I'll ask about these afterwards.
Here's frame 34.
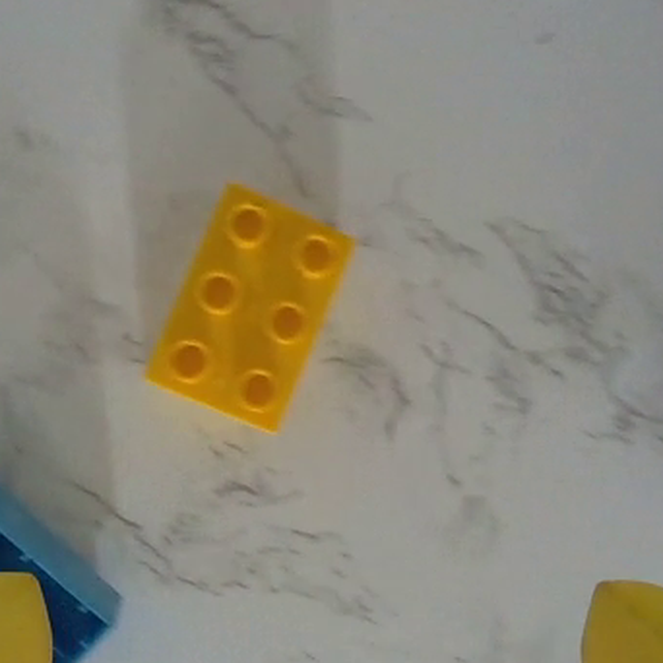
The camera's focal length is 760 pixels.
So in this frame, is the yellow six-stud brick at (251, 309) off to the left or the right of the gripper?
Left
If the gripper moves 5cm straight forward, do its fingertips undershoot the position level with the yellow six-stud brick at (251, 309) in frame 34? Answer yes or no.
Yes
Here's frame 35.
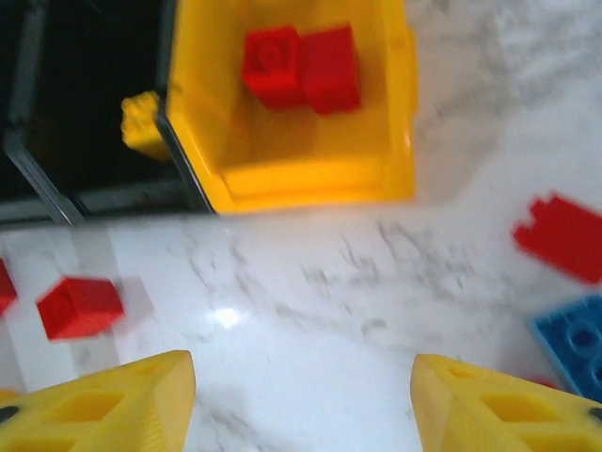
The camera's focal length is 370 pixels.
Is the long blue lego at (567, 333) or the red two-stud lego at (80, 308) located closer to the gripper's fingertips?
The long blue lego
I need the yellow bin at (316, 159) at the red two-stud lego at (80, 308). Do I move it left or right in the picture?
Left
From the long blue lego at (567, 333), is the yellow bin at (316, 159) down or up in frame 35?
Up
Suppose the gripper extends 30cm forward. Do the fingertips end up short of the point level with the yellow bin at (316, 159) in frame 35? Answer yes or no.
No
